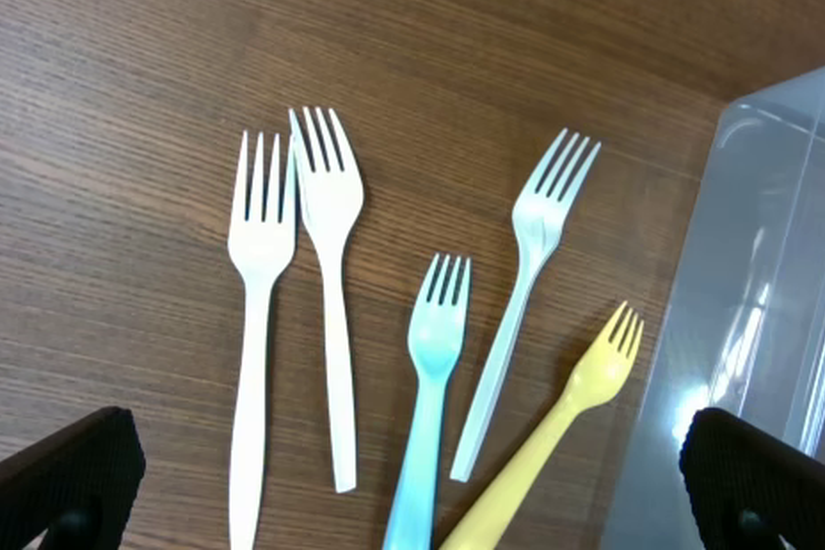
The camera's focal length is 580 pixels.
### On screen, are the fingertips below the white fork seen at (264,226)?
yes

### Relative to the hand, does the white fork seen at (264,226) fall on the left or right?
left

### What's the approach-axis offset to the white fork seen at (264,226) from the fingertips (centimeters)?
14.8 centimeters

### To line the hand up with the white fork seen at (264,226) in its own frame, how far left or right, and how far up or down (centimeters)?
6.4 centimeters to the left, 3.3 centimeters down

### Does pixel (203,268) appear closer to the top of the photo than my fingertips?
yes

